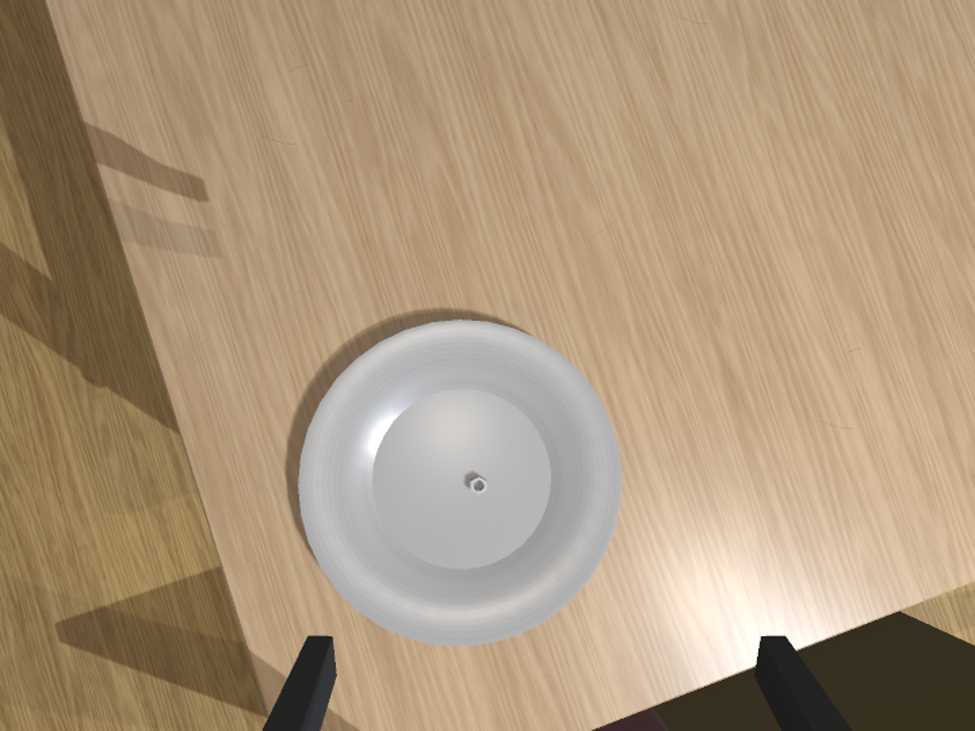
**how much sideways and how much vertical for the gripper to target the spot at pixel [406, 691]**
6.1 cm left; 20.8 cm down.

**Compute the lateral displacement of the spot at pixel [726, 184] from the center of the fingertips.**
14.1 cm right.

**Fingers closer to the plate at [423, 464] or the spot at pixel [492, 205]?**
The plate at [423, 464].

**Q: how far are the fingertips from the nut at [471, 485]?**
About 24.5 cm.

